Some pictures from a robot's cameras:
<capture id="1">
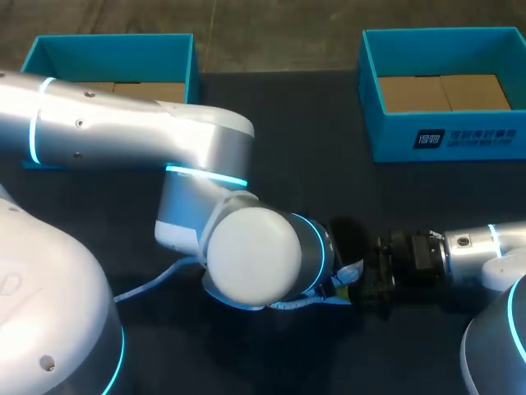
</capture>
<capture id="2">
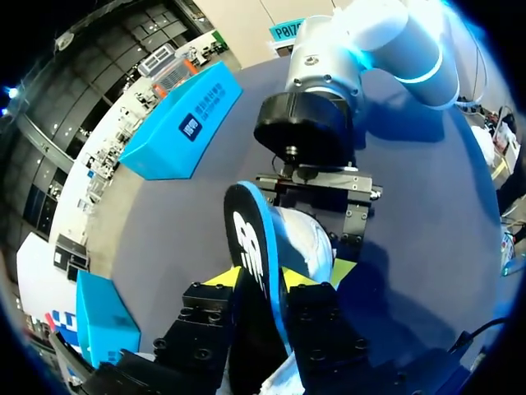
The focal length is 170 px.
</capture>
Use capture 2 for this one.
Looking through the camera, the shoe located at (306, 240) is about 0.107 meters away.
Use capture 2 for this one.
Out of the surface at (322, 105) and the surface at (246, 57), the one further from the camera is the surface at (246, 57).
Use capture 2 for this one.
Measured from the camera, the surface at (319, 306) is 0.070 meters away.
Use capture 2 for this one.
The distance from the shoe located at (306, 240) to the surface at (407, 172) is 0.200 meters.
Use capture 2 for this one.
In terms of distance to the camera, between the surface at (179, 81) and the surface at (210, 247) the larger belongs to the surface at (179, 81).
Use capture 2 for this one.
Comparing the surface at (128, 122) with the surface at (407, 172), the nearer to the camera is the surface at (407, 172).
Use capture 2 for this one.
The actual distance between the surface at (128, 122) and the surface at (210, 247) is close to 8.742 meters.
